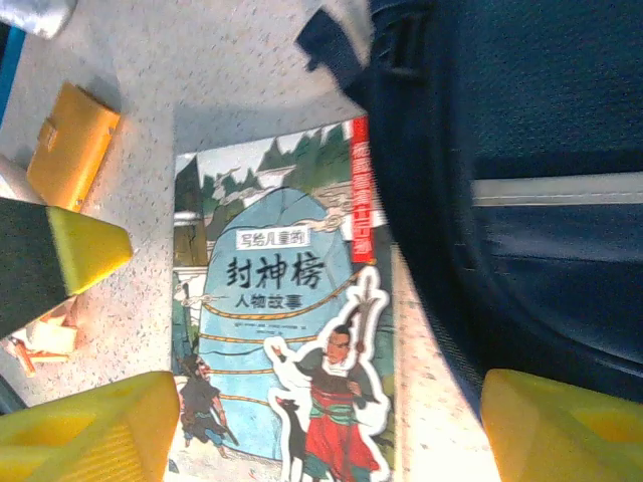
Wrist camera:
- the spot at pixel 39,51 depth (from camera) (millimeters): 433
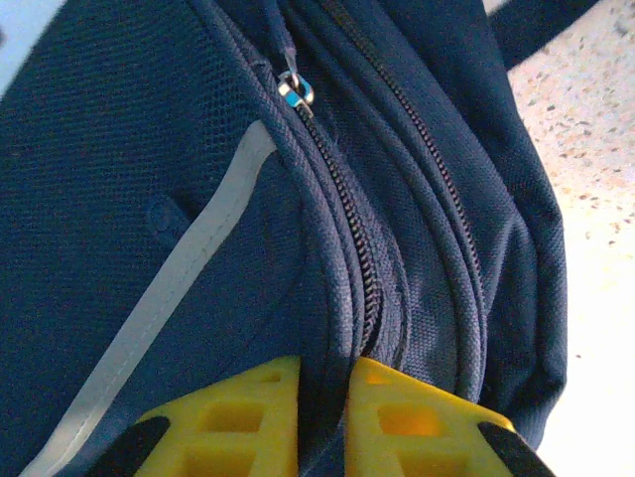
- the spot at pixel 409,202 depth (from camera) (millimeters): 93
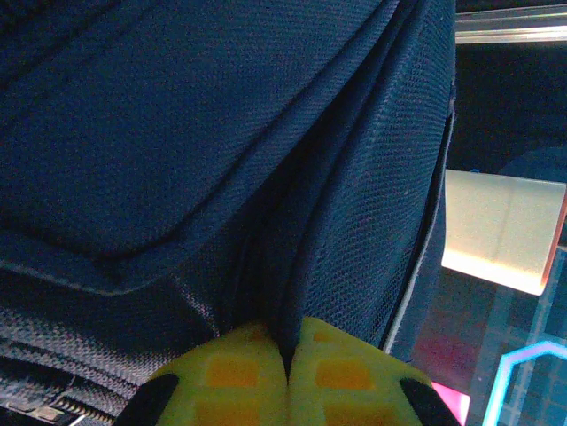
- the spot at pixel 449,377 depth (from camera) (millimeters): 604
